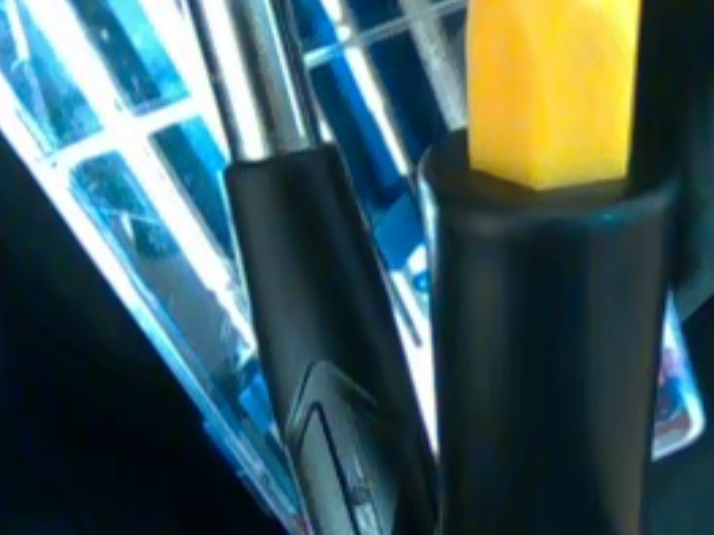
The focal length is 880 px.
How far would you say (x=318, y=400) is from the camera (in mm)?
87

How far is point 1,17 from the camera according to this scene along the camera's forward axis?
0.353ft

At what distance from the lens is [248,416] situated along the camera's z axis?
13.4cm

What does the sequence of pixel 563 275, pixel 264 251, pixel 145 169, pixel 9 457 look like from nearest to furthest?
1. pixel 563 275
2. pixel 264 251
3. pixel 145 169
4. pixel 9 457

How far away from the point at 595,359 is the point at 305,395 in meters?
0.04

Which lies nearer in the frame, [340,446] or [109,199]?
[340,446]

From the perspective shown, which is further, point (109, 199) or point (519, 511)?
point (109, 199)

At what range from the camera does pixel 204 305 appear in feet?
0.41

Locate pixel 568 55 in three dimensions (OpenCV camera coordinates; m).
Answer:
(0.014, -0.014, 0.057)

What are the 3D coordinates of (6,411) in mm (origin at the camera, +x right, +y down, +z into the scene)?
(-51, 22, 145)

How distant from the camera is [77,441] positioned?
15.1 centimetres

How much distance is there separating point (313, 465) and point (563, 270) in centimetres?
4.0

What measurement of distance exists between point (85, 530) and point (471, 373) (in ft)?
0.30

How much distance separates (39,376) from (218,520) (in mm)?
37

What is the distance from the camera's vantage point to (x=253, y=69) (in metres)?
0.09

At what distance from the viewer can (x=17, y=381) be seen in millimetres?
152

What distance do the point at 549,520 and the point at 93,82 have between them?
0.247ft

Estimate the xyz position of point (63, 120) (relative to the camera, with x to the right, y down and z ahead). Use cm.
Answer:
(-3.3, -1.7, 11.2)

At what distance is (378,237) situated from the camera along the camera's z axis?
0.12 m

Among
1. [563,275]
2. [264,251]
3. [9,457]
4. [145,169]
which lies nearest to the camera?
[563,275]

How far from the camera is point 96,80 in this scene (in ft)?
0.37
